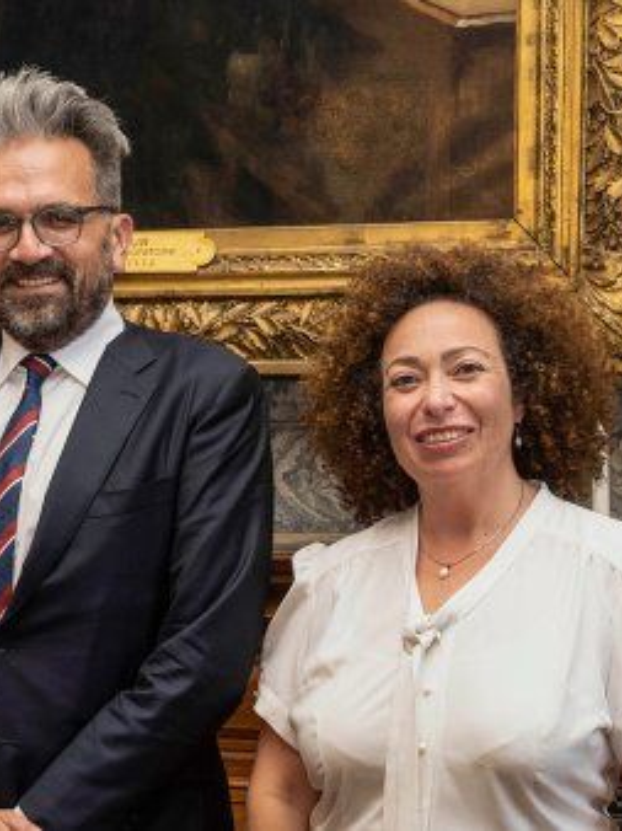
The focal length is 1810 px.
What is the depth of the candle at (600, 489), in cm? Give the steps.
Endpoints: (605, 454), (605, 515)
Real size ≈ 9.5 cm
Size in the image = 515 - 454 = 61 px
Depth = focal length × real size / size in the image = 1810 × 9.5 / 61 = 281.9 cm
